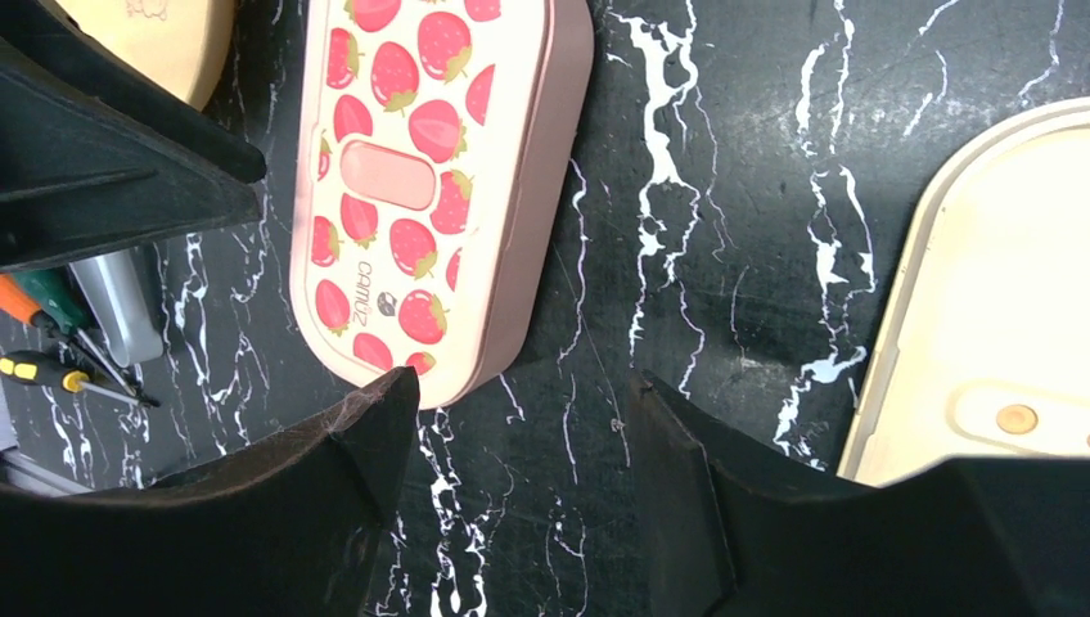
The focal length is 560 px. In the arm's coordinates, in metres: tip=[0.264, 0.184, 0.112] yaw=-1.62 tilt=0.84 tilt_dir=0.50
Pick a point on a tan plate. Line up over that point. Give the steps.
Tan plate: at (978, 384)
Going straight down, the gripper lands at: (641, 318)
Offset right in the picture ≈ 0.116 m
Offset up in the picture ≈ -0.009 m
Picture right, in the arm's axes = (cos(yaw), sin(yaw)) = (cos(-1.62), sin(-1.62)) = (-0.049, -0.999)
Picture up, in the arm's axes = (-sin(yaw), cos(yaw)) = (0.999, -0.049)
Move = offset right × picture right + offset up × picture up = 0.116 × (-0.049, -0.999) + (-0.009) × (0.999, -0.049) = (-0.015, -0.115) m
Target = tip + move = (0.264, 0.184) + (-0.015, -0.115) = (0.249, 0.069) m
Length of the move = √((-0.015)² + (-0.115)²) = 0.116 m
Lined up before the move (within 0.02 m)? 0.116 ≥ 0.02, so no
